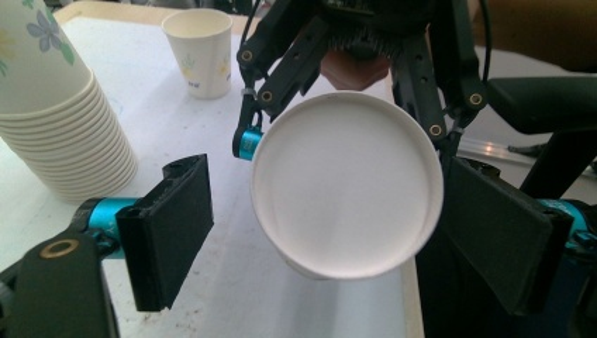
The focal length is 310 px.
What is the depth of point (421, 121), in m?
0.136
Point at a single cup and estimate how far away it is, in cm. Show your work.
Pixel: (197, 48)
Endpoints: (173, 54), (230, 54)
Size in the image = 230 − 173 = 57 px
Actual size ≈ 5.8 cm
Distance from the camera = focal length × actual size / size in the image = 310 × 5.8 / 57 = 31.5 cm
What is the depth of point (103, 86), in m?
0.374
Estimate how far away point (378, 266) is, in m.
0.086
